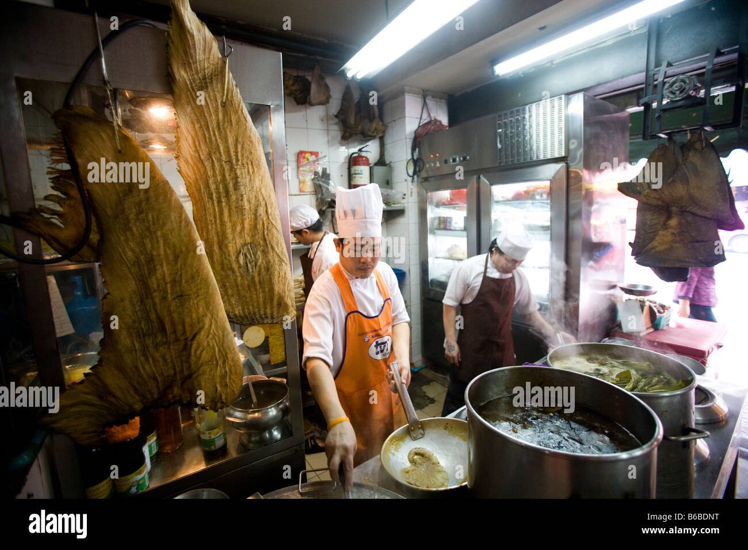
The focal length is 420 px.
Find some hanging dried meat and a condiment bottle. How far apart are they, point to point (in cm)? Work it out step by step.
Hanging dried meat: pixel (144, 293), depth ≈ 82.6 cm
Condiment bottle: pixel (128, 458), depth ≈ 109.8 cm
Gap in the image plane ≈ 48.5 cm
Depth gap = 109.8 - 82.6 = 27.2 cm
Total distance = sqrt(gap in the image plane^2 + depth gap^2) = sqrt(48.5^2 + 27.2^2) = 55.6 cm
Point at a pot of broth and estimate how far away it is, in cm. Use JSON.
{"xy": [558, 437], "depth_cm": 89.8}
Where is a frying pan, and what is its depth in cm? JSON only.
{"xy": [430, 440], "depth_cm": 117.1}
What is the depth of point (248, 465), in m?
1.281
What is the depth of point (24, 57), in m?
0.865
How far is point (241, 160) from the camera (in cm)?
90.0
